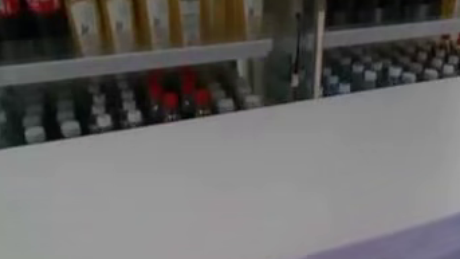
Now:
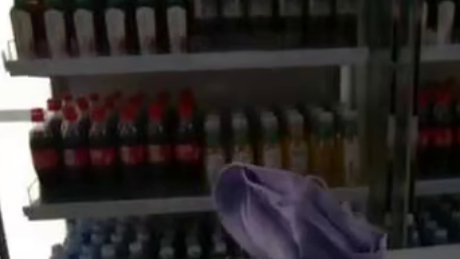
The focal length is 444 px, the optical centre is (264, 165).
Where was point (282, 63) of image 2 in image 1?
out of view
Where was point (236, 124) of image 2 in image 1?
out of view
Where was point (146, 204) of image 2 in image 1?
out of view
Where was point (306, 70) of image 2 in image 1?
out of view
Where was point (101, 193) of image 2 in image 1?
out of view
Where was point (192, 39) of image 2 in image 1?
out of view
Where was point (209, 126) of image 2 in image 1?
out of view
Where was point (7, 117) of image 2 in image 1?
out of view
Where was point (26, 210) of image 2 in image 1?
out of view
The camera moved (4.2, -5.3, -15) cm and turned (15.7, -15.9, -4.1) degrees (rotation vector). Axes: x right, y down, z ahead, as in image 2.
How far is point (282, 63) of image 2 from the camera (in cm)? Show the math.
Same point in image 1: out of view, so can't triangulate
Depth: about 110.8 cm
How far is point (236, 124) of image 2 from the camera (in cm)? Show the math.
Same point in image 1: out of view, so can't triangulate
Depth: about 114.9 cm
